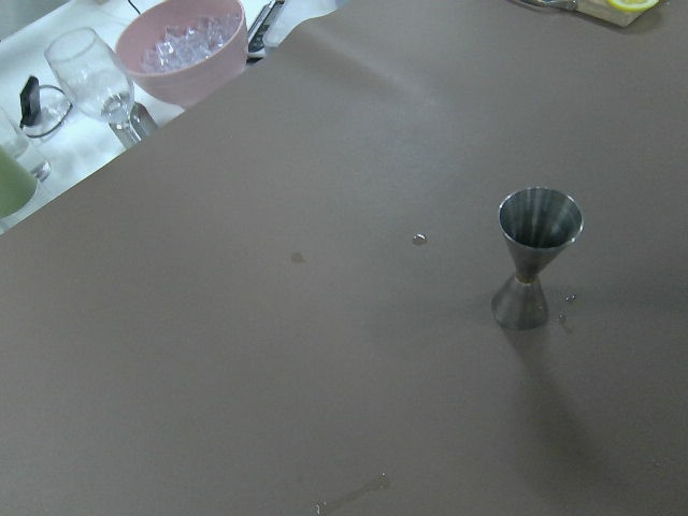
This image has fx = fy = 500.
1. So how far away from us is point (478,65) in this picture (centimetres)?
54.9
2. So how far away from us is point (438,357) in this picture (centimetres)?
37.9
3. So how far away from us is point (233,371) in this picture (centimetres)?
40.5
